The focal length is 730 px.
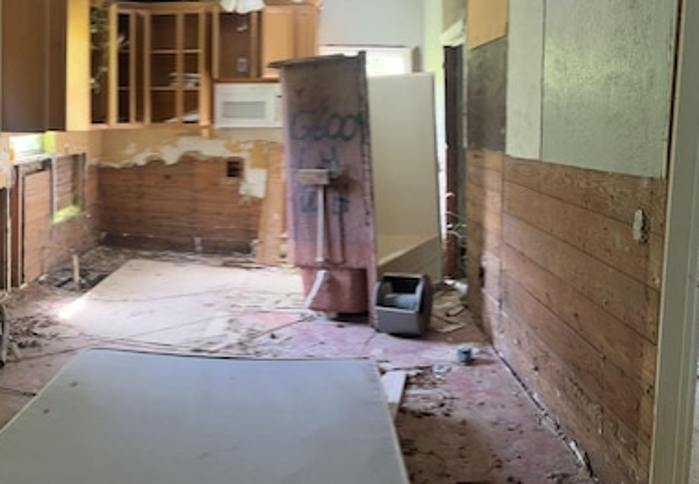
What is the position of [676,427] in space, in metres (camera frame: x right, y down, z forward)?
(1.09, 0.62, 2.56)

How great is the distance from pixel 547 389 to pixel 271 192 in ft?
14.3

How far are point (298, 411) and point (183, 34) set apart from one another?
5.18m

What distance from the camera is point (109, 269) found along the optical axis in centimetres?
686

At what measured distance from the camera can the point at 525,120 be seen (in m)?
3.91

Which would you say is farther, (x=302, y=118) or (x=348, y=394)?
(x=302, y=118)

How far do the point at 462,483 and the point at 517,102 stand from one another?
6.77 ft

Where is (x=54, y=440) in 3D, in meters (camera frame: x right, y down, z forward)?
(-1.14, 0.77, 2.74)

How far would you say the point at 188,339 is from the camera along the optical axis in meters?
4.79

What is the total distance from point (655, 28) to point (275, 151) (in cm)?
525

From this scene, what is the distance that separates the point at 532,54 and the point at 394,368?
1.88m

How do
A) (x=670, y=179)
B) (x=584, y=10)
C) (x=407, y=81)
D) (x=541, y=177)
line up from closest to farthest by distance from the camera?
1. (x=670, y=179)
2. (x=584, y=10)
3. (x=541, y=177)
4. (x=407, y=81)

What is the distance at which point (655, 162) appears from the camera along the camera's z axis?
2.51 metres

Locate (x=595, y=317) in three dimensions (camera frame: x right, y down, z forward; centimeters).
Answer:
(99, 31, 306)

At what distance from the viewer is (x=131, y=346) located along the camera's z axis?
4.56 meters

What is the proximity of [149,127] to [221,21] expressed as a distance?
1.32 metres

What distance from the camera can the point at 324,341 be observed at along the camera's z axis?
482 centimetres

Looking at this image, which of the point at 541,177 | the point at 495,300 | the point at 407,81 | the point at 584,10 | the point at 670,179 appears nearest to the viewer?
the point at 670,179

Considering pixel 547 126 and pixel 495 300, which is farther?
pixel 495 300

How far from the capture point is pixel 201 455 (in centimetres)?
270

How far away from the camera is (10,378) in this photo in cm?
393

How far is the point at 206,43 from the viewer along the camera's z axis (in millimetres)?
7238
